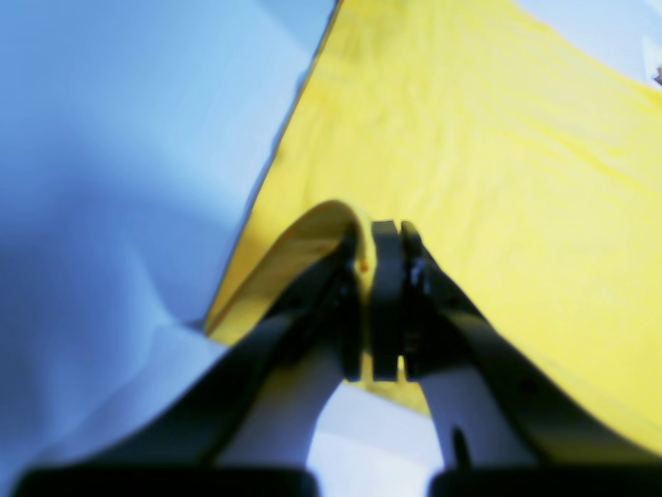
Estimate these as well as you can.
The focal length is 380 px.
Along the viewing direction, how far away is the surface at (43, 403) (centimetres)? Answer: It's 16.2 cm away.
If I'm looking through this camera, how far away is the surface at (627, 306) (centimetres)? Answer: The camera is 28.4 cm from the surface at (627, 306).
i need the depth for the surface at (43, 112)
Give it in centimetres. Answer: It's 19.4 cm away.
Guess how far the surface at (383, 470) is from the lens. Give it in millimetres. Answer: Maybe 196 mm.
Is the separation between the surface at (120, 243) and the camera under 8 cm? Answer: No
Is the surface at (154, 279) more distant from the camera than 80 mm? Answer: Yes
